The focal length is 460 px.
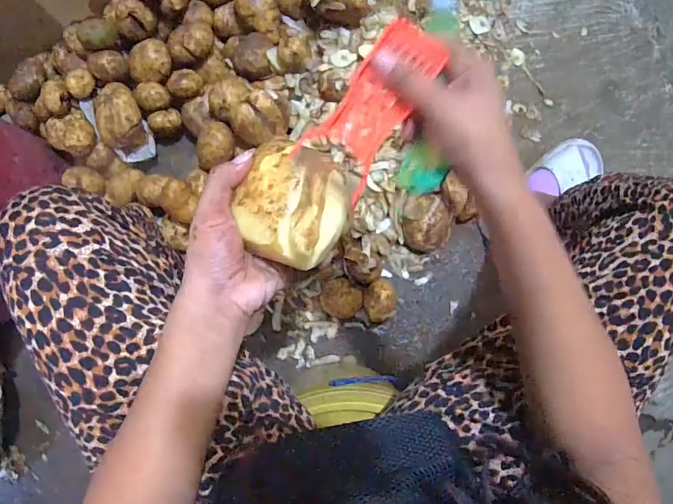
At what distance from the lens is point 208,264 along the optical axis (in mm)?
299

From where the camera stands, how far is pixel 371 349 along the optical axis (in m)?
0.766

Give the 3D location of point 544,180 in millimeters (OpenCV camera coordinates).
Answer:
(347, -115, 686)

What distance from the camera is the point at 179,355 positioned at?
0.292 m

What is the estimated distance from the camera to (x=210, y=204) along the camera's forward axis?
0.300m

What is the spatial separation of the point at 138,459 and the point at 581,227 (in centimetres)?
43.7

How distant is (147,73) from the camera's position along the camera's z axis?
2.197ft

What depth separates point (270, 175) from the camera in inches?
11.86

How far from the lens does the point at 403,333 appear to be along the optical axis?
76.6 centimetres

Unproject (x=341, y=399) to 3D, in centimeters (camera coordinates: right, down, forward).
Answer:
(0.9, 15.7, 47.2)

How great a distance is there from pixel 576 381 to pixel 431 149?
7.06 inches

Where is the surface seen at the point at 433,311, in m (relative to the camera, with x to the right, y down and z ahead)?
(0.169, 0.100, 0.764)

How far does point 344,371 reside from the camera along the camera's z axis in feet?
2.505

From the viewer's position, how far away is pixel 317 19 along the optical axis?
69.0 cm
